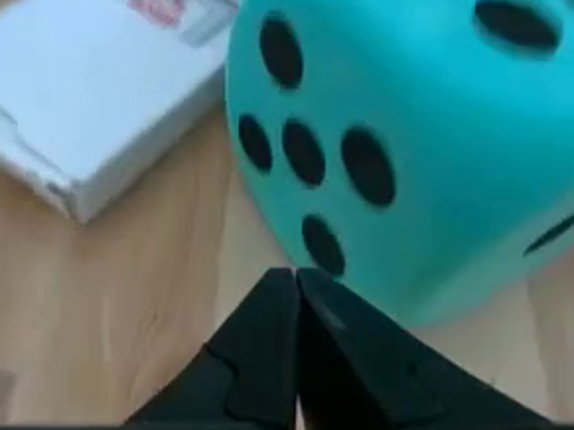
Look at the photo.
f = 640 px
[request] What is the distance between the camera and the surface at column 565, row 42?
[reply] about 11.7 cm
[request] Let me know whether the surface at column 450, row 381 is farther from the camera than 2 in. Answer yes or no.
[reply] yes
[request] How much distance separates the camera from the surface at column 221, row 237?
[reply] about 17.5 cm
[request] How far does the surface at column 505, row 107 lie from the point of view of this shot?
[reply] about 10.8 cm
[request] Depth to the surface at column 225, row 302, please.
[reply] about 16.5 cm
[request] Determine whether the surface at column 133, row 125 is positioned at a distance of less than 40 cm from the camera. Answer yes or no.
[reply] yes
